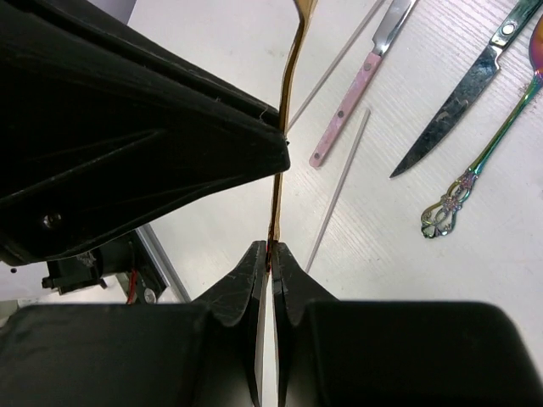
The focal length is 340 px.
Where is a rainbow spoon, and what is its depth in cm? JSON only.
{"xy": [438, 220], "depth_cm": 27.3}
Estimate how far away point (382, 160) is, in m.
0.297
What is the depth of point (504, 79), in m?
0.238
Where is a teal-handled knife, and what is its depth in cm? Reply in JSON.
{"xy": [485, 68], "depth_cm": 24.2}
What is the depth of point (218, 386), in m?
0.043
